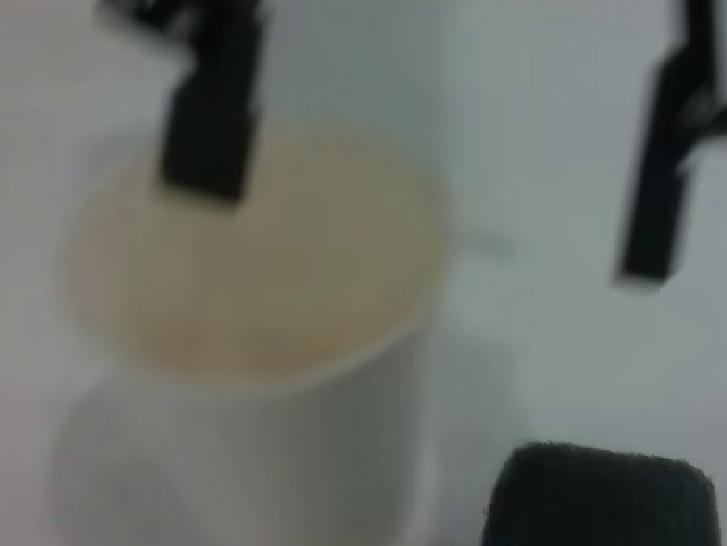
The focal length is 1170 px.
[request] farther from camera: the spot at x=124, y=495 than the spot at x=541, y=108?
[reply] nope
[request] For this image, determine the depth of the spot at x=99, y=12. Answer in a sentence.
[reply] In this image, the depth of the spot at x=99, y=12 is roughly 40 centimetres.
[request] From where the camera stands, is the spot at x=620, y=441 or the spot at x=647, y=45 closer? Answer in a sentence.
[reply] Comparing the spot at x=620, y=441 with the spot at x=647, y=45, the nearer to the camera is the spot at x=620, y=441.
[request] Tell me how far into the scene the spot at x=487, y=364 sits, measured from the camera. Answer in a sentence.
[reply] Seen from the camera, the spot at x=487, y=364 lies at a depth of 28 centimetres.
[request] From the camera's point of view, is the spot at x=212, y=385 more than 11 centimetres away?
[reply] yep
[request] Report the point-to-point distance between the spot at x=99, y=12 and the spot at x=541, y=108. Answer in a sentence.
[reply] The Euclidean distance from the spot at x=99, y=12 to the spot at x=541, y=108 measures 15 centimetres.
